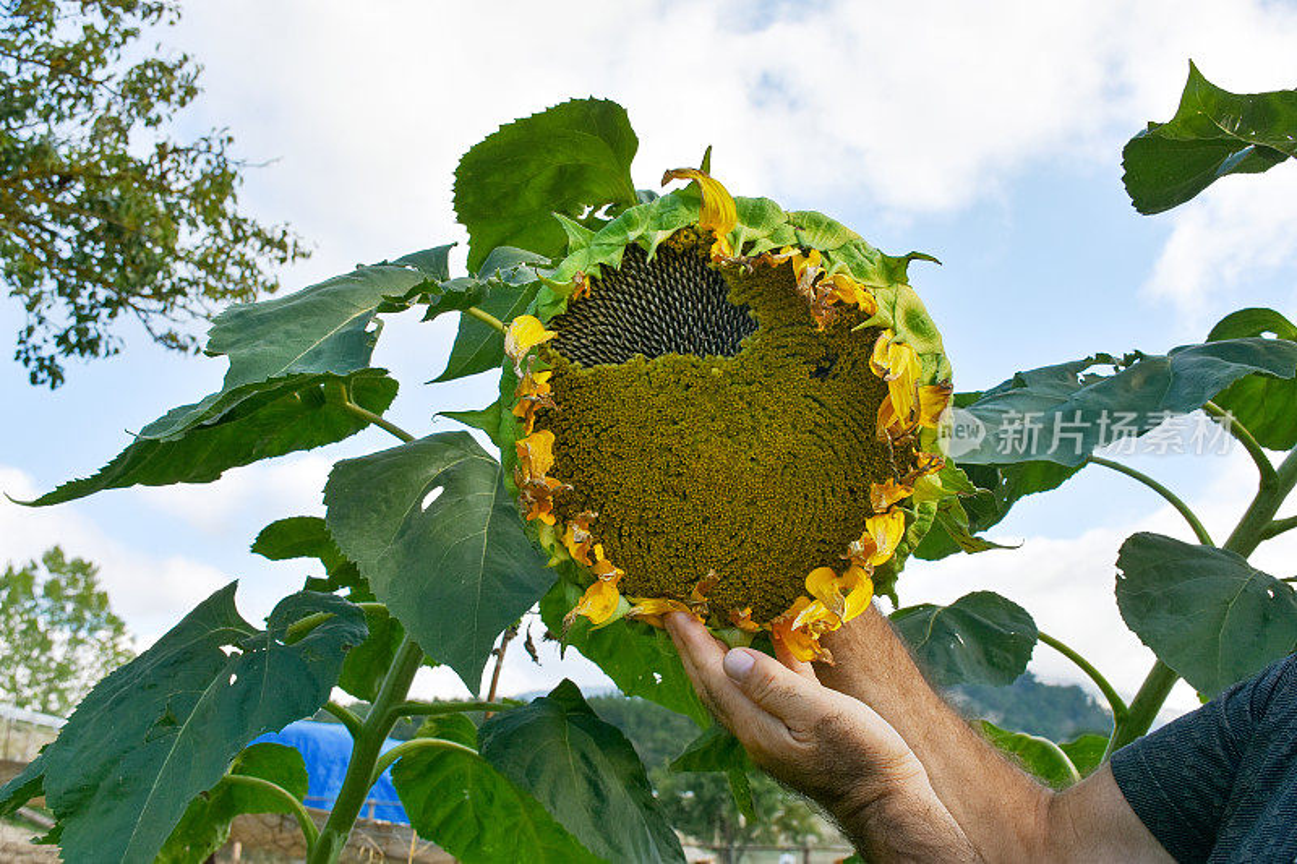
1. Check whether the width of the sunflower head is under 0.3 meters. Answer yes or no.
yes
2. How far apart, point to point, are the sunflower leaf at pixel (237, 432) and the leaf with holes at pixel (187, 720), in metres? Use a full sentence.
Taking depth into account, the sunflower leaf at pixel (237, 432) and the leaf with holes at pixel (187, 720) are 0.222 meters apart.
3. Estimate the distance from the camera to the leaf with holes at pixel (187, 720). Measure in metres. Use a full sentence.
The z-distance from the camera to the leaf with holes at pixel (187, 720) is 1.128 meters.
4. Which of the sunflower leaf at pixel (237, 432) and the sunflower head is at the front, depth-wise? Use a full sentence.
When the sunflower leaf at pixel (237, 432) and the sunflower head are compared by distance to the camera, the closer is the sunflower head.
